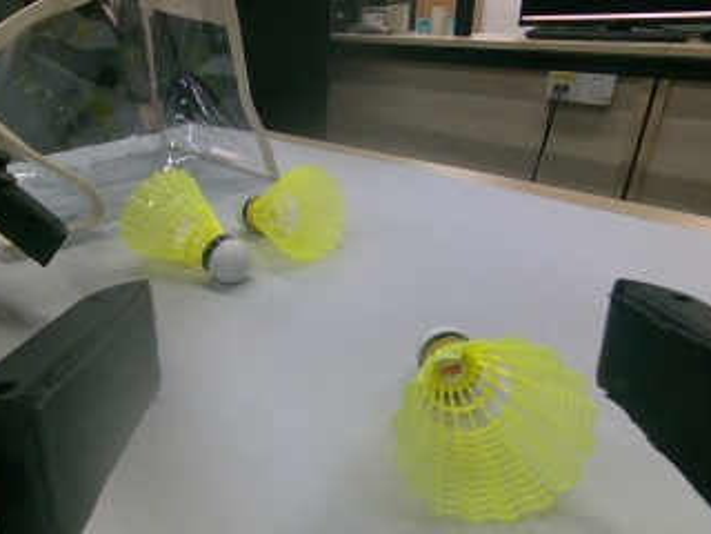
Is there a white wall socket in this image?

Yes

